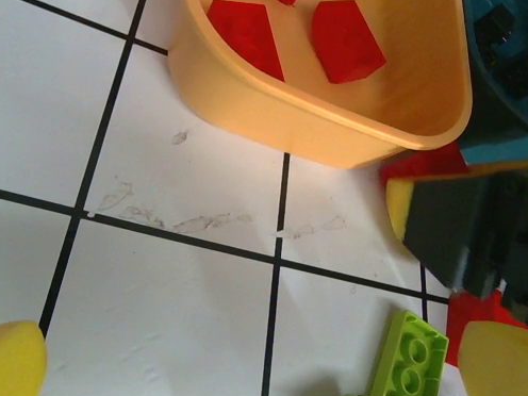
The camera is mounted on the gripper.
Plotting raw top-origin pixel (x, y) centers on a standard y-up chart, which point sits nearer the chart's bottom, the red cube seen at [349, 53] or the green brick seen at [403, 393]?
the red cube

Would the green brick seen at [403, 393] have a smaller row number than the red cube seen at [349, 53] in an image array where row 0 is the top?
no

